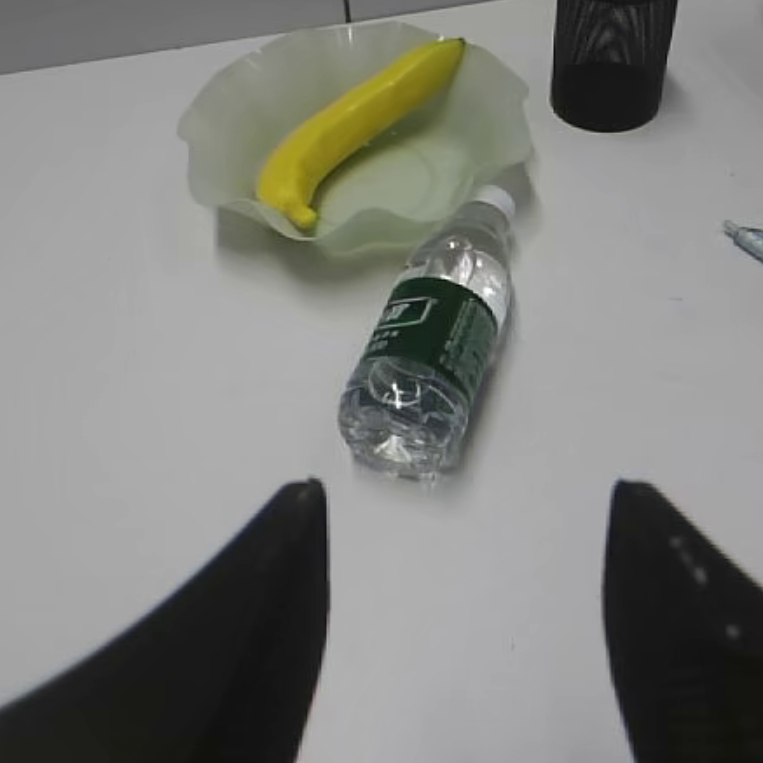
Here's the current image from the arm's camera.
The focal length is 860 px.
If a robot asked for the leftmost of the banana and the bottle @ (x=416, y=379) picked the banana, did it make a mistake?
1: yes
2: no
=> 2
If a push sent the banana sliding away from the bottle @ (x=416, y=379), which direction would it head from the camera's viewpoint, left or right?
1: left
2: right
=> 1
